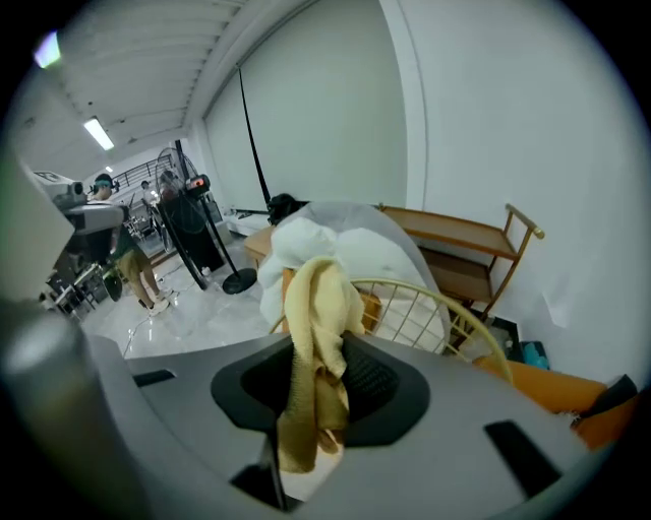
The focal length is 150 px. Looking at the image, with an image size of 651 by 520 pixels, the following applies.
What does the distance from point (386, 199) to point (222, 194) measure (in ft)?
10.173

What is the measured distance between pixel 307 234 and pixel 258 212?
2083mm

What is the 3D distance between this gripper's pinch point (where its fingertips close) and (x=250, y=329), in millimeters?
1210

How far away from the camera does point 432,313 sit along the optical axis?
0.370 metres

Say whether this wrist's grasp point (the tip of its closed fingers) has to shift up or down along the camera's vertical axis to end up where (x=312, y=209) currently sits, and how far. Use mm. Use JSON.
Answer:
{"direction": "up", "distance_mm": 217}

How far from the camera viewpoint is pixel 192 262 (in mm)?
1494

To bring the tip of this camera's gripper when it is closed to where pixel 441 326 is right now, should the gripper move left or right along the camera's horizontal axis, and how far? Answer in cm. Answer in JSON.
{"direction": "right", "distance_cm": 35.7}

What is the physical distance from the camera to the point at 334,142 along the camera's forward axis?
102.1 cm

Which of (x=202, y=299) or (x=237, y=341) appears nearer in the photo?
(x=237, y=341)

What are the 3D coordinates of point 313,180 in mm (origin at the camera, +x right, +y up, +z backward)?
(-105, 676, -1323)

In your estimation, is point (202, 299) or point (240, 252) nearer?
point (202, 299)

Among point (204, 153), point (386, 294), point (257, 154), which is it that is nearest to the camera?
point (386, 294)

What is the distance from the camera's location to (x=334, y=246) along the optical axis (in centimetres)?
45.3

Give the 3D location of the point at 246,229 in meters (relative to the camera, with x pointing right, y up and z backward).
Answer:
(-1.268, 0.402, -2.298)

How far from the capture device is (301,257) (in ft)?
1.766

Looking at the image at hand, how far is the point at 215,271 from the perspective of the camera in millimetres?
1772

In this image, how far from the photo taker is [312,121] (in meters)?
1.004

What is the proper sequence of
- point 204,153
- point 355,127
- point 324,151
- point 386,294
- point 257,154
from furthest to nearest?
1. point 204,153
2. point 257,154
3. point 324,151
4. point 355,127
5. point 386,294

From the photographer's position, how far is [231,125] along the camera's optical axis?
155.1 cm

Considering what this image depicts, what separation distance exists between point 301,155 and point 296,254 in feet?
3.757

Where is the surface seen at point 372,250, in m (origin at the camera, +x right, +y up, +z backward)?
(0.127, 0.009, -0.398)

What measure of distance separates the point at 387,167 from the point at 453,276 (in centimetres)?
79.1

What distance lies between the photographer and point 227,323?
1077 millimetres

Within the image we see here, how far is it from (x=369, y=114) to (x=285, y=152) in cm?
89.5

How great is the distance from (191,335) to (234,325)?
418 millimetres

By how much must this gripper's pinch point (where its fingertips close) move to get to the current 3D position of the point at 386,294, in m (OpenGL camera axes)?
(0.174, -0.058, -0.292)

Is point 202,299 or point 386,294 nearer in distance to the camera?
point 386,294
